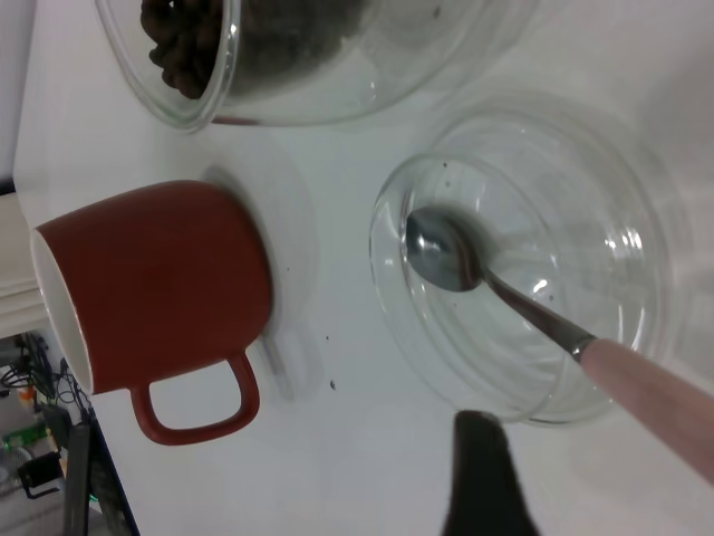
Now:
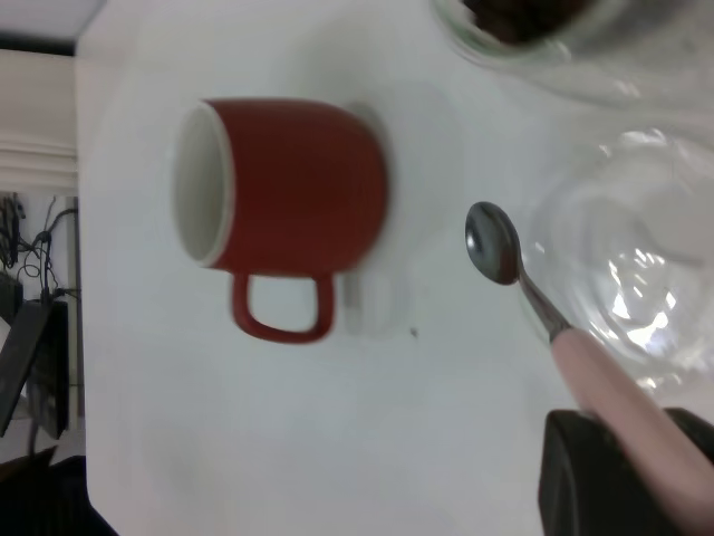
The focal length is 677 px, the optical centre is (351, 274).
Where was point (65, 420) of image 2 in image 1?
[135, 531]
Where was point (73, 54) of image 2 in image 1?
[14, 190]
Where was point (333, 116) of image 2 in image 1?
[176, 194]
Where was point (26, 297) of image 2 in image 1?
[73, 422]
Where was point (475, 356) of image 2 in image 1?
[387, 396]
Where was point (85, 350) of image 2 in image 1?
[115, 466]
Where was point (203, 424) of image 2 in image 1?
[217, 518]
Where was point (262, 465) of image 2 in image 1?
out of view
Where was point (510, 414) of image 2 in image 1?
[436, 450]
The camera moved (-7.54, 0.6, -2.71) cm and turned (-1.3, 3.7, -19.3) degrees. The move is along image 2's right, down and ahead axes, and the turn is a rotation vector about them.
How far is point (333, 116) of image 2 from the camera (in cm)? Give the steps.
In image 1: (176, 194)
Lens distortion: small
With the camera's turn undone = (176, 194) rotated by (1.3, -3.7, 19.3) degrees = (169, 115)
Disparity in x = 169 - 333 = -164 px
Pixels from centre = 169 - 351 = -182 px
Depth = (focal length * move right - pixels from centre * move ahead) / disparity = (677 * (-7.54) - (-182) * (-2.71)) / (-164) = (-5104.58 - 493.22) / (-164) = -5597.8 / (-164) = 34.1 cm
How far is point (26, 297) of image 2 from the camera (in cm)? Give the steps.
In image 1: (73, 422)
Lens distortion: small
With the camera's turn undone = (73, 422) rotated by (1.3, -3.7, 19.3) degrees = (-10, 300)
Disparity in x = -10 - 26 = -36 px
Pixels from centre = -10 - 351 = -361 px
Depth = (focal length * move right - pixels from centre * move ahead) / disparity = (677 * (-7.54) - (-361) * (-2.71)) / (-36) = (-5104.58 - 978.31) / (-36) = -6082.89 / (-36) = 169.0 cm
